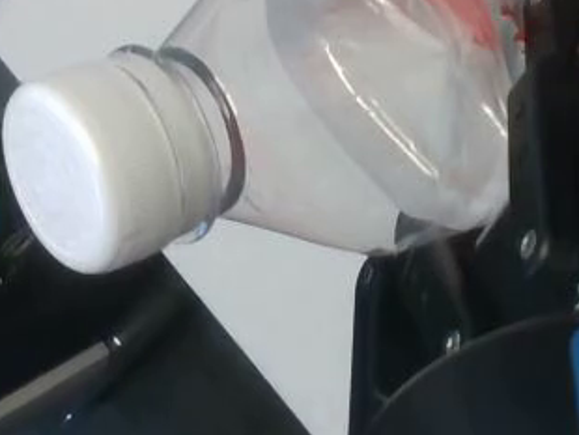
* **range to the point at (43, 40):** 26.8 in
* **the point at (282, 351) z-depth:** 25.6 in
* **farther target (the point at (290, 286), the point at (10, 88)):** the point at (10, 88)
